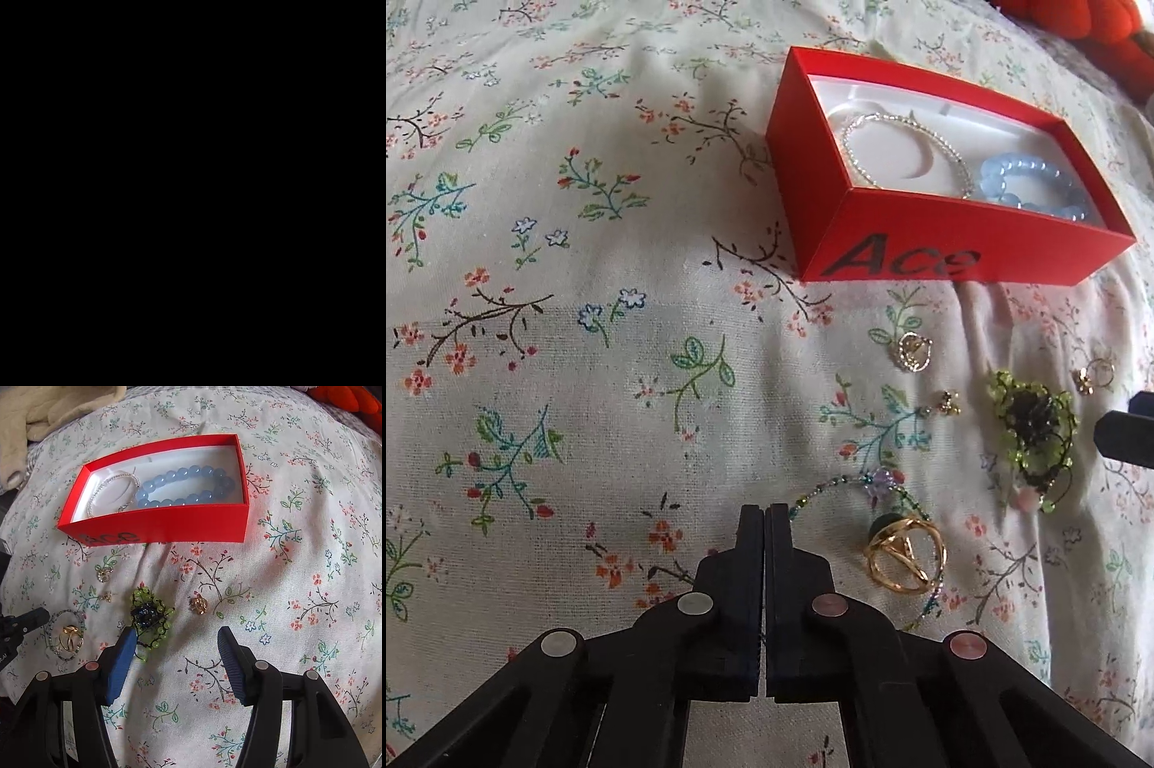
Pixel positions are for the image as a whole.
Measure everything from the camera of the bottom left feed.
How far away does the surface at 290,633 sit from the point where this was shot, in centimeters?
About 13.1 cm
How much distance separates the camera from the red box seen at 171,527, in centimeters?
About 14.4 cm
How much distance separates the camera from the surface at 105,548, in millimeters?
About 190 mm
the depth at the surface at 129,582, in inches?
About 6.8 in
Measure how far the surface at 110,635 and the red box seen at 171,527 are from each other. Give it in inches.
About 4.6 in
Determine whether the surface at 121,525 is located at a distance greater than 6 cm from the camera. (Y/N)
Y
